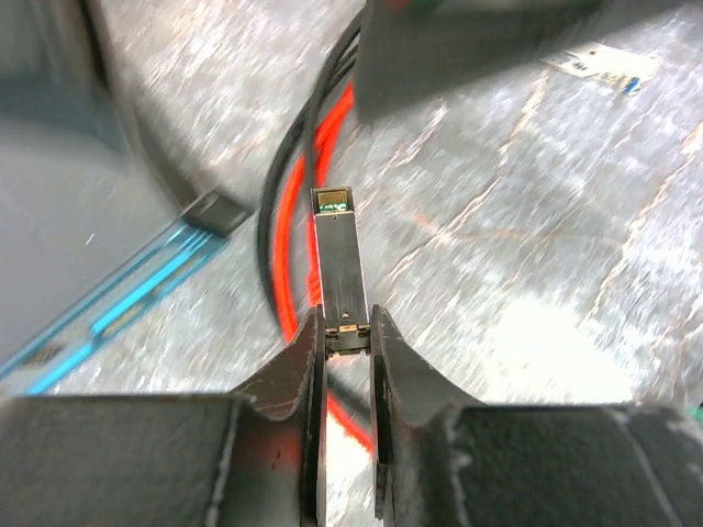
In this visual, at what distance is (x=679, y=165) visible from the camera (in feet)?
0.624

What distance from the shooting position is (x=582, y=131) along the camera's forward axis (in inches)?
7.83

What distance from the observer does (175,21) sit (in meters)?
0.243

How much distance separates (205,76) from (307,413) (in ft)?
0.732

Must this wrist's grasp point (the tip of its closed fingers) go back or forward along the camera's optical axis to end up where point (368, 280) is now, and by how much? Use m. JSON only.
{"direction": "forward", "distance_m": 0.057}

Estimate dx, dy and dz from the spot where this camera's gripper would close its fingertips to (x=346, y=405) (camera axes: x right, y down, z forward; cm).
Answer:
(-0.3, 4.6, 4.7)

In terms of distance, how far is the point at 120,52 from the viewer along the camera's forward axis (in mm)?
247

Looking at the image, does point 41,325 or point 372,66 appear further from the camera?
point 41,325

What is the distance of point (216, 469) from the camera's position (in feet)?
0.115

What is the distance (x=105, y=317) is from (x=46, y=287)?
28mm

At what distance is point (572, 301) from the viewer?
0.191 meters

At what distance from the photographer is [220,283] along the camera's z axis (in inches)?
8.61

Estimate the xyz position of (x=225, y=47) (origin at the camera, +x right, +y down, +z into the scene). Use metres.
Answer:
(-0.073, -0.120, 0.236)

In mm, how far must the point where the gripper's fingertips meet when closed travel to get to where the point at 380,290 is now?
58

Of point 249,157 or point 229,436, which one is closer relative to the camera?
point 229,436

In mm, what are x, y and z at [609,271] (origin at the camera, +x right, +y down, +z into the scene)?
(112, 3, 190)

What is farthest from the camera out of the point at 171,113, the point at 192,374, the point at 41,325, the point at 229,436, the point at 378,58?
the point at 171,113

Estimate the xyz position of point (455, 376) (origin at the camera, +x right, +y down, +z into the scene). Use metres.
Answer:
(0.044, 0.050, 0.195)

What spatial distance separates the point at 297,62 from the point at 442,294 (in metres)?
0.144

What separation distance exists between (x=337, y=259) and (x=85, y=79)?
15.9cm

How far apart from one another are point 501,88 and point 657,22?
7.6 cm

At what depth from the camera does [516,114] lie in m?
0.205

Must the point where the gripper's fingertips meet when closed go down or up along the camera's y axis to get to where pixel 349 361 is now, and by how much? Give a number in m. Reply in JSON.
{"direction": "down", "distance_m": 0.027}

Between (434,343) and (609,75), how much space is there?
0.492ft

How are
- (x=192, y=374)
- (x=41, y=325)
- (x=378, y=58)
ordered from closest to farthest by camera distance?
(x=378, y=58)
(x=41, y=325)
(x=192, y=374)

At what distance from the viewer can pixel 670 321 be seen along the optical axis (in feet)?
0.601

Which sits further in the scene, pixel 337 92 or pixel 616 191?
pixel 337 92
